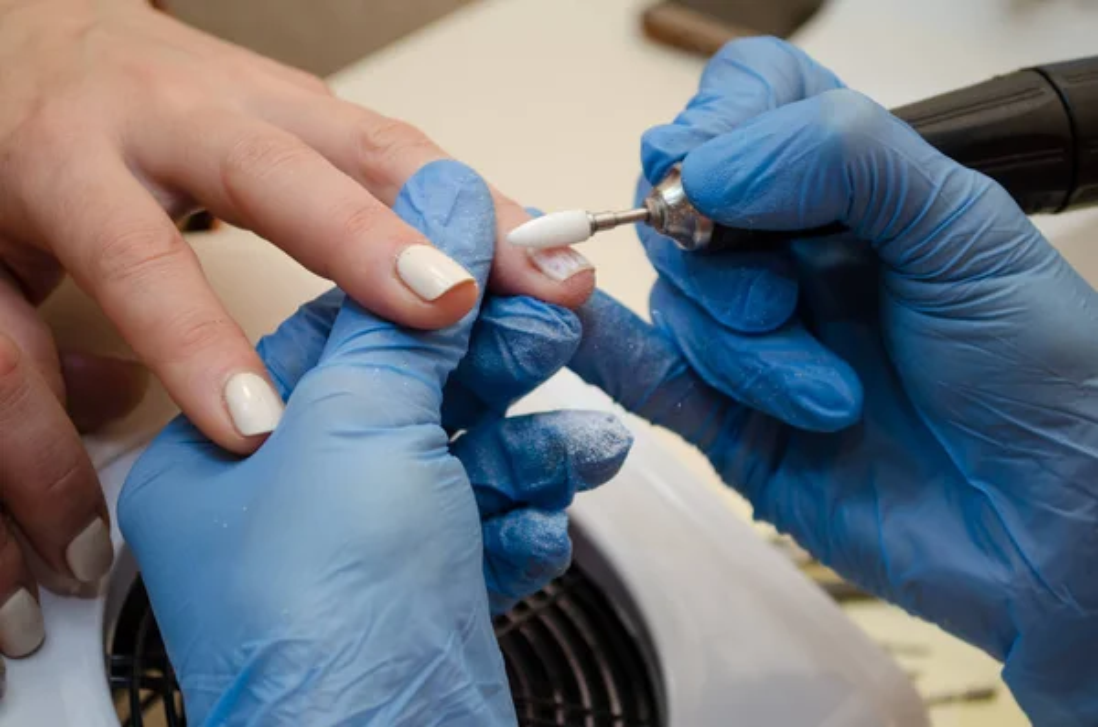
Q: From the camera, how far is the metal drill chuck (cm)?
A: 27.0
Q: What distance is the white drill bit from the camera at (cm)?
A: 26.3
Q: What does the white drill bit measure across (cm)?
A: 0.6
